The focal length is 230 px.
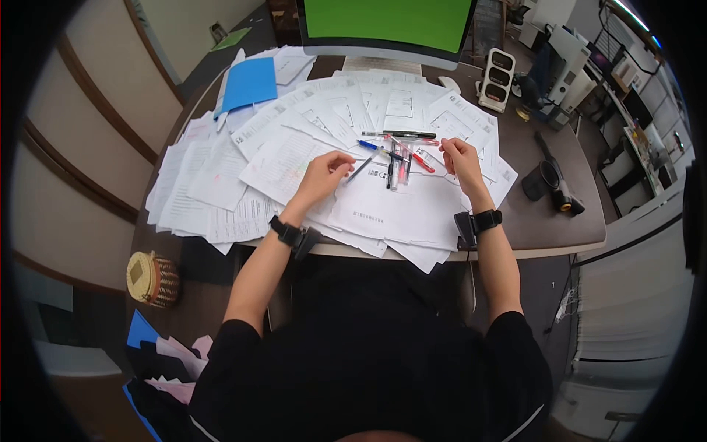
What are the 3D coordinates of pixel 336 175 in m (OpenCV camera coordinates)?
(-0.036, -0.080, 0.443)

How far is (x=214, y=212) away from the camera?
476mm

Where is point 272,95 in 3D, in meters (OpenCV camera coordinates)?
(-0.261, -0.379, 0.608)

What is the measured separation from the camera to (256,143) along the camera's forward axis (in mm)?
534

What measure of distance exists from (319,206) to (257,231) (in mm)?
154

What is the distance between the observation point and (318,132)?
1.833 ft

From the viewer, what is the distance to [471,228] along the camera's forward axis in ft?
1.34

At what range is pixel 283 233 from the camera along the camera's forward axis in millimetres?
388

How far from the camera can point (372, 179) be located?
0.52 m

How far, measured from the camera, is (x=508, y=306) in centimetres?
31.4

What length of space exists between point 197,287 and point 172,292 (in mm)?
86

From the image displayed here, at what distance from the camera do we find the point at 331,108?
59.3cm

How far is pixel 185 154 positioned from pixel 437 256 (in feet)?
2.48

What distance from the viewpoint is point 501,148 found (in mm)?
555

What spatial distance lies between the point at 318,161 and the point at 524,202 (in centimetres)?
56.2

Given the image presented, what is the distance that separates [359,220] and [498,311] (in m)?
0.34

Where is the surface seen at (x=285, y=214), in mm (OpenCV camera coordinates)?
(-125, -2, 394)

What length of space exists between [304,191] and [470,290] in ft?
1.67
